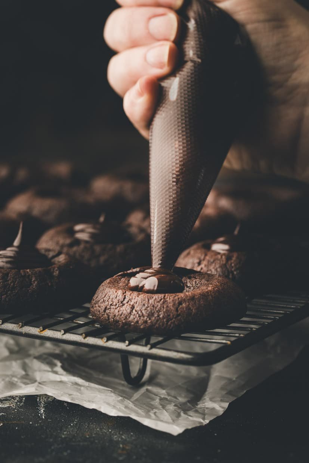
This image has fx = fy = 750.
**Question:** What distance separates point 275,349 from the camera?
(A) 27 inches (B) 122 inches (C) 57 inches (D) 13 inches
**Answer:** (D)

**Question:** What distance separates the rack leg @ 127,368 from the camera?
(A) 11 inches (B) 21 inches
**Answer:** (A)

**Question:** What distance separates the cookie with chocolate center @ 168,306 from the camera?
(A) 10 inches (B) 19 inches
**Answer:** (A)

